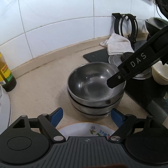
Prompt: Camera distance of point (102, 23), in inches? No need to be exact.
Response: Somewhere near 18 in.

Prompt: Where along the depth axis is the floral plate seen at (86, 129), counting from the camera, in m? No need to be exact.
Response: I'd estimate 0.18 m.

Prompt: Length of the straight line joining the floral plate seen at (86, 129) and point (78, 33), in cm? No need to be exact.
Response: I'd say 42 cm.

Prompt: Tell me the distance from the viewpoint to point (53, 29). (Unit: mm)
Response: About 348 mm from the camera.

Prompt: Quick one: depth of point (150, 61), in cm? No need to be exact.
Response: Point (150, 61) sits about 7 cm away.

